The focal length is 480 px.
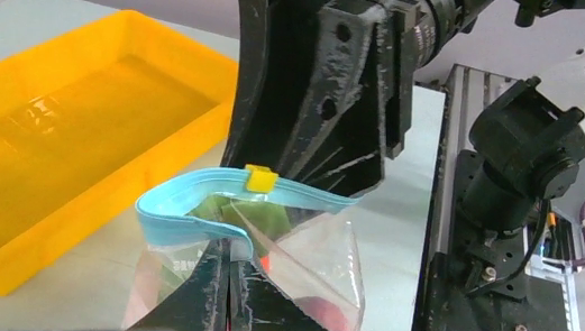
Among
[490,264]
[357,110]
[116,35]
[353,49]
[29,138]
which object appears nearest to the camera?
[353,49]

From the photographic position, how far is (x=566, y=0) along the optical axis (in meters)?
0.277

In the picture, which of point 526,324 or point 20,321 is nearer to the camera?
point 20,321

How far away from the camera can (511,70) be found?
0.756 meters

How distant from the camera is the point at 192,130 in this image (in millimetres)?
481

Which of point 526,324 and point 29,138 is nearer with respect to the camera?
point 526,324

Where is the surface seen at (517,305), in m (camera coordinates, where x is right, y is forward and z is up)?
(0.201, 0.454, -0.127)

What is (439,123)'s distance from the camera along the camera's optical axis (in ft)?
2.147

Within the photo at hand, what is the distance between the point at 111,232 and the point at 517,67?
2.034 ft

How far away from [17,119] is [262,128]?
0.433 meters

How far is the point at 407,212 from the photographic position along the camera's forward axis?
1.736 feet

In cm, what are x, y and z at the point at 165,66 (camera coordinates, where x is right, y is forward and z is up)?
(-17.1, 64.0, 13.2)

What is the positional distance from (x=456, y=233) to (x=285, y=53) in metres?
0.336

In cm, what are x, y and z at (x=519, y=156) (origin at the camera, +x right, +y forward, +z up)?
(19.0, 43.2, 0.7)

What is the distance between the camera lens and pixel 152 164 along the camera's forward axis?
1.478ft

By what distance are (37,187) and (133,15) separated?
280 mm

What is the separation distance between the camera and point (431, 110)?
675mm

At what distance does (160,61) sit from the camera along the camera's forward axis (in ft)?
2.099

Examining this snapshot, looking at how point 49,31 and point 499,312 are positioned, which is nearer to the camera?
point 499,312

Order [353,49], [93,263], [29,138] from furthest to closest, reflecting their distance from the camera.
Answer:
[29,138], [93,263], [353,49]

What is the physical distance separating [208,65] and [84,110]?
16.2 centimetres

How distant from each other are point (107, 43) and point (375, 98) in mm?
518

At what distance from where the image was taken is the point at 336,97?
21.2 centimetres
